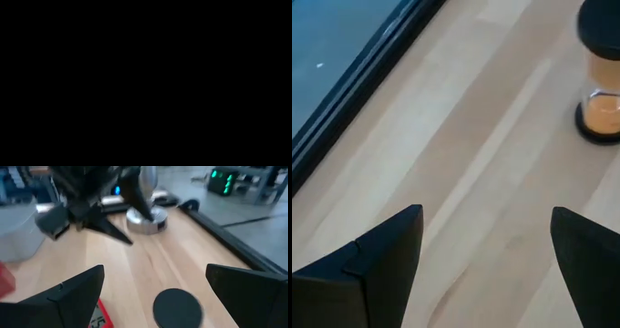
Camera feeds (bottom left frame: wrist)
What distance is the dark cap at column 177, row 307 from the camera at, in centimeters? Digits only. 13.7
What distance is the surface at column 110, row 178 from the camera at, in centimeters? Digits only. 19.8
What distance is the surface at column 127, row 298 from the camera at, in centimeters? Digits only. 25.8
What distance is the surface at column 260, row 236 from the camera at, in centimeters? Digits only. 188.7
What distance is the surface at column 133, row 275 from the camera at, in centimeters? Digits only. 30.0
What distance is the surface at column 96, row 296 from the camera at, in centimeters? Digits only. 9.4
